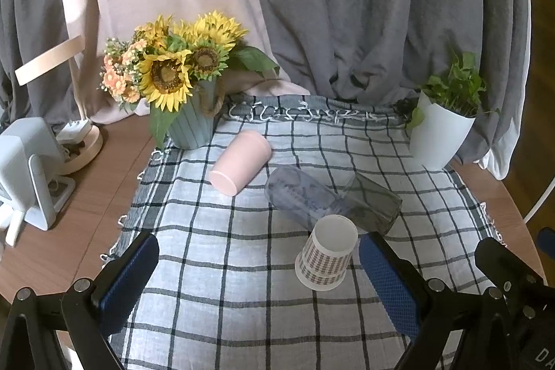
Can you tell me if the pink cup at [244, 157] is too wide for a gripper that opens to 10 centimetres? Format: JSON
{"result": false}
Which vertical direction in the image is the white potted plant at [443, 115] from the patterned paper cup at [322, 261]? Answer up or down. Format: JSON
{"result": "up"}
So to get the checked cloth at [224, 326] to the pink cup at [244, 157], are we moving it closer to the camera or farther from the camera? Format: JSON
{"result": "farther"}
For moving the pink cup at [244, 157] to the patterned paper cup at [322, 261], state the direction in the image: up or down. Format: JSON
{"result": "down"}
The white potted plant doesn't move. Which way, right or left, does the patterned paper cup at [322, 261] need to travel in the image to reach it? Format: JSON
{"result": "right"}
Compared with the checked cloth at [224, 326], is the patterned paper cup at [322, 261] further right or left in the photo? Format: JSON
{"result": "right"}
